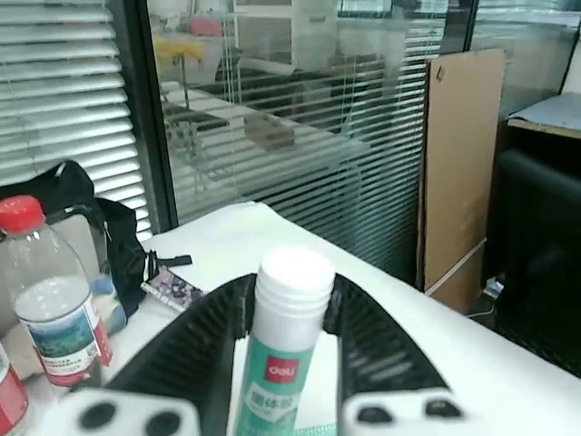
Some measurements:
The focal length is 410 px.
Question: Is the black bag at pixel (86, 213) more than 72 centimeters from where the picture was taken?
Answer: No.

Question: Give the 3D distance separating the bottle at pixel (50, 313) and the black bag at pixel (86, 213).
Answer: The distance is about 11.5 centimeters.

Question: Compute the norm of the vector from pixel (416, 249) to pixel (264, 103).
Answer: About 77.4 centimeters, straight-line.

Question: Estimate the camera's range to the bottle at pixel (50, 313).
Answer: 37.0 centimeters from the camera.

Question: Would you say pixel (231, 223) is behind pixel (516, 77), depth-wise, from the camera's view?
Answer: No.

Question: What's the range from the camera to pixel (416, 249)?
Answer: Pixel (416, 249) sits about 133.9 centimeters away.

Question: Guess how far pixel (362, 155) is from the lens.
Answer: 105.3 centimeters, roughly.

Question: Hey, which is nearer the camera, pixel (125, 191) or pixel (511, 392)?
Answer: Should be pixel (511, 392).

